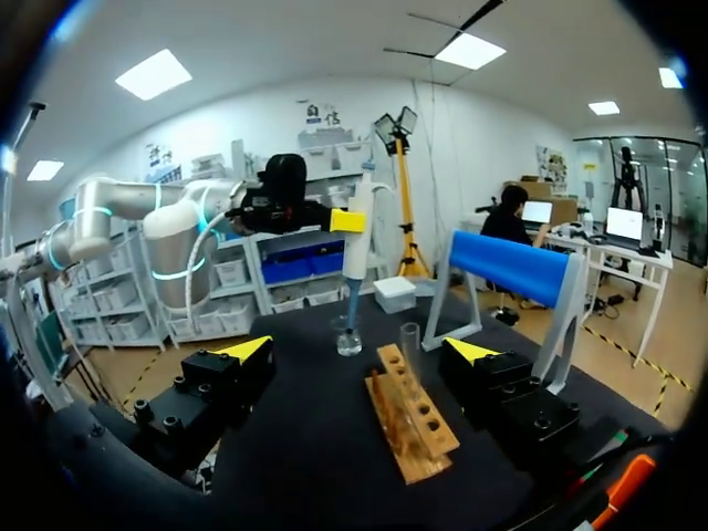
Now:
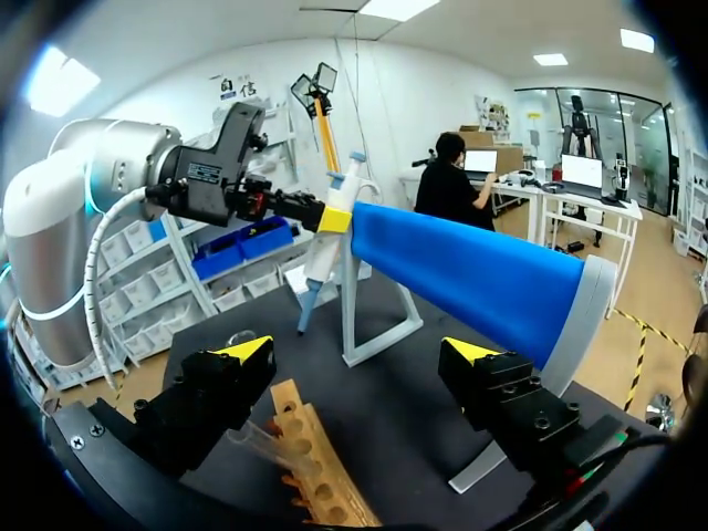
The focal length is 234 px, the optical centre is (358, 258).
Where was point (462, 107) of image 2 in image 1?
[524, 157]
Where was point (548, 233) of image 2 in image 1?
[591, 286]
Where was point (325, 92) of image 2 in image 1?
[405, 133]
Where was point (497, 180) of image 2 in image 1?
[549, 231]
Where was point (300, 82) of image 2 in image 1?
[383, 120]
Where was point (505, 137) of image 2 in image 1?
[562, 189]
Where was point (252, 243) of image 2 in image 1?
[322, 261]
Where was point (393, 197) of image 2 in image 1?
hidden
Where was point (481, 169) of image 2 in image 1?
[537, 220]
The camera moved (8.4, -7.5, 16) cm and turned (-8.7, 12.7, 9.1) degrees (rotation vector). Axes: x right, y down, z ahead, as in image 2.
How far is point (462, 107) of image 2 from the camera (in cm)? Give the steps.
Match in image 1: (524, 157)
Lens distortion: too large to triangulate
Depth by eye ≈ 290.9 cm
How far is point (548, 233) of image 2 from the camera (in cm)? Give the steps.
Match in image 1: (591, 286)
Lens distortion: too large to triangulate
Depth by eye ≈ 203.4 cm
